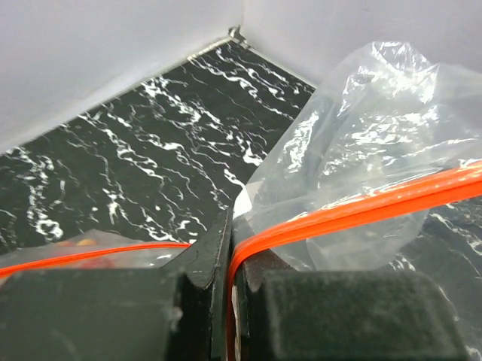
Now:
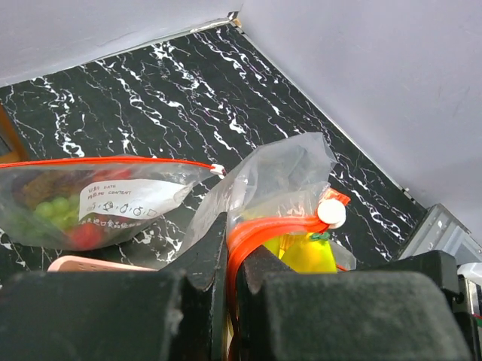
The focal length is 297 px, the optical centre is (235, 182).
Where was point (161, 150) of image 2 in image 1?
[158, 207]
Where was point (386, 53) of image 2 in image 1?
[440, 16]
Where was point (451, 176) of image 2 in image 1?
out of view
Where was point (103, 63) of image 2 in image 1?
[87, 116]
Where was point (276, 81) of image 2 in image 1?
[296, 91]
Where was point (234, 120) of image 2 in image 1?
[249, 150]
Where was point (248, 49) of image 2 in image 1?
[257, 62]
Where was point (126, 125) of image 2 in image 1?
[113, 185]
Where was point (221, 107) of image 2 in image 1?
[230, 137]
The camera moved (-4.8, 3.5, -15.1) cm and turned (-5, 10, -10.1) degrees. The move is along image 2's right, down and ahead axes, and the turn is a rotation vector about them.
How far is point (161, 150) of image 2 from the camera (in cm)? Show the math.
Match in image 1: (158, 207)
Lens distortion: small
Without the rotation = (158, 207) rotated by (5, -10, 10.1) degrees = (99, 162)
Shift in x = 99 - 161 = -62 px
Pixels from centre = 99 - 235 = -136 px
Depth = (focal length * move right - pixels from centre * move ahead) / shift = (297 * (-4.8) - (-136) * (-15.1)) / (-62) = (-1425.6 - 2053.6) / (-62) = -3479.2 / (-62) = 56.1 cm
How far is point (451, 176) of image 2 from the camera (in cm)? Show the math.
Match in image 1: out of view, so can't triangulate
Depth: about 64.6 cm
